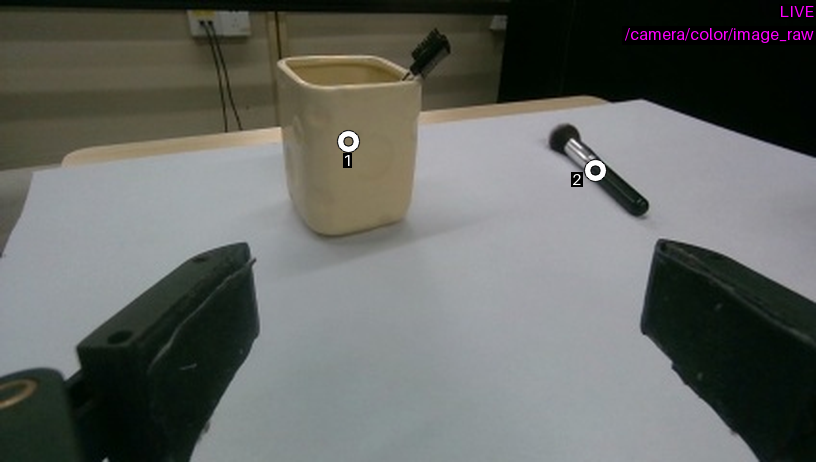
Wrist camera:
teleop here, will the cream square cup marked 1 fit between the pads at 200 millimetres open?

Yes

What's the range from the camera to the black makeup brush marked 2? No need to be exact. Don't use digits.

Four hundred seven millimetres

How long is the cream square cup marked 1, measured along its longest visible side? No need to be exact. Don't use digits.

One hundred thirty-two millimetres

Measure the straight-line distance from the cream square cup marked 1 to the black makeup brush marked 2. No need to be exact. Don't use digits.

Two hundred sixty-six millimetres

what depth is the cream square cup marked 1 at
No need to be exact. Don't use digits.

Two hundred fifty-eight millimetres

